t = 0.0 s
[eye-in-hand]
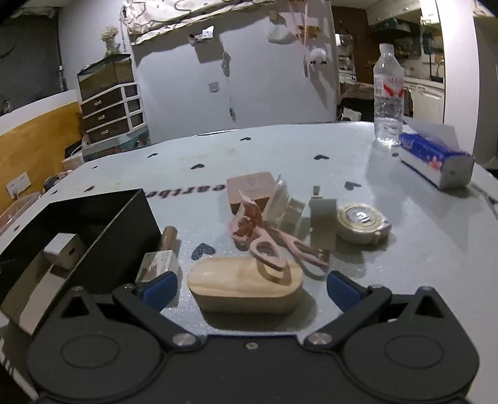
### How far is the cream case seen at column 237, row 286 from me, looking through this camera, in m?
0.160

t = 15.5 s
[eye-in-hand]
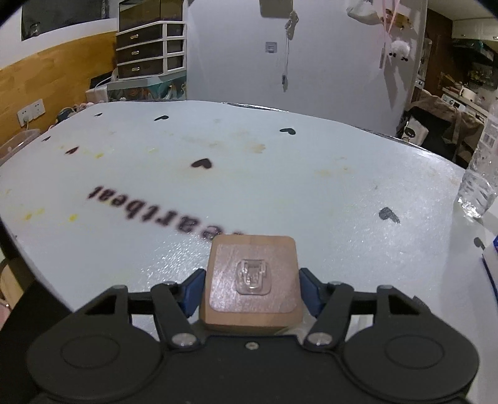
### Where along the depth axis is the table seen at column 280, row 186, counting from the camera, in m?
0.259

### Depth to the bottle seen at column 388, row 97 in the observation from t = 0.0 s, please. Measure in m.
0.375

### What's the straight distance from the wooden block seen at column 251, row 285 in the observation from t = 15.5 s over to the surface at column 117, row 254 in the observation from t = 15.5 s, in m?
0.133

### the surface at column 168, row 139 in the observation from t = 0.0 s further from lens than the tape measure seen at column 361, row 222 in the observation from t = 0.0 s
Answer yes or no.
yes

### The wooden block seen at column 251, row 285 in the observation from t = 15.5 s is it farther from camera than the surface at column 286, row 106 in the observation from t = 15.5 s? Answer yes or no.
no

